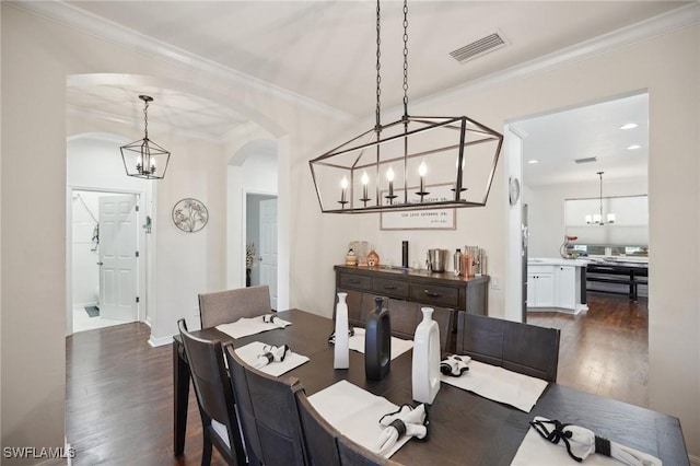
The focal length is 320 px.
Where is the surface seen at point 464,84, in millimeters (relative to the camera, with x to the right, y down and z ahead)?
(1058, -1372, 2936)

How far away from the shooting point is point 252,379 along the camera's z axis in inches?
39.4

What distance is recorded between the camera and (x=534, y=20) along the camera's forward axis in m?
2.04

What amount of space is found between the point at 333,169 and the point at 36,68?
245cm

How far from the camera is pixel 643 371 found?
10.9ft

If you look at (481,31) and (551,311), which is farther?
(551,311)

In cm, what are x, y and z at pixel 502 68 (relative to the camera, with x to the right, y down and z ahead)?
(128, -138, 266)

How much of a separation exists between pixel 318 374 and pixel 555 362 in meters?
1.09

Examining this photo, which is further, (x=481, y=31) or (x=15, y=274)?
(x=481, y=31)

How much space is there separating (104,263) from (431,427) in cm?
615

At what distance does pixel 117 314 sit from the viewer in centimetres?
513

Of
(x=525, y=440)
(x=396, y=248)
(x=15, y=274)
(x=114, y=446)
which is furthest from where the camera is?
(x=396, y=248)

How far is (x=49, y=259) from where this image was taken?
75.0 inches

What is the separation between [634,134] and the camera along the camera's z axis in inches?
170

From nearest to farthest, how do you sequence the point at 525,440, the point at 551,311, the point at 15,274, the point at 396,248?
the point at 525,440, the point at 15,274, the point at 396,248, the point at 551,311

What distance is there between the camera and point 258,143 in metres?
4.15

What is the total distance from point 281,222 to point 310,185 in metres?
0.50

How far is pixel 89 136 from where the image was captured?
3646mm

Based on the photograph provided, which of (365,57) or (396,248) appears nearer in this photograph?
(365,57)

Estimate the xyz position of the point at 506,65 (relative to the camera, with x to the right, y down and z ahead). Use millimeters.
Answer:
(1290, -1380, 2605)

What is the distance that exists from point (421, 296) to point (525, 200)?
302 inches

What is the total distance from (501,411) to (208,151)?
459 centimetres

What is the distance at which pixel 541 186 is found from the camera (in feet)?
29.3
